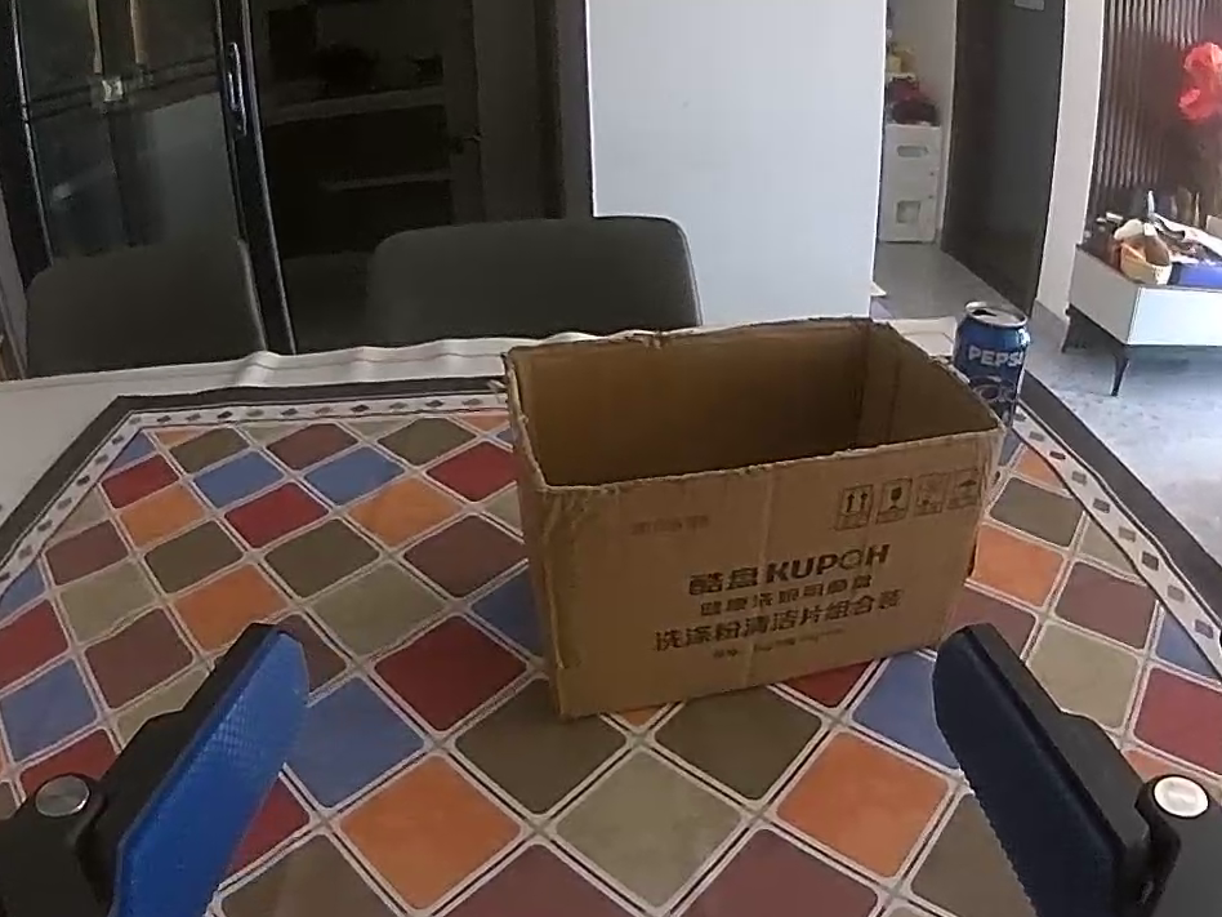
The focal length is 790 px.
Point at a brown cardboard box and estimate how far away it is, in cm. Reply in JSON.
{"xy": [740, 507], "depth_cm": 34.2}
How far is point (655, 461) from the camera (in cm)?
49.4
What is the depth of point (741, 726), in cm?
38.8
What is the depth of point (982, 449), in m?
0.354
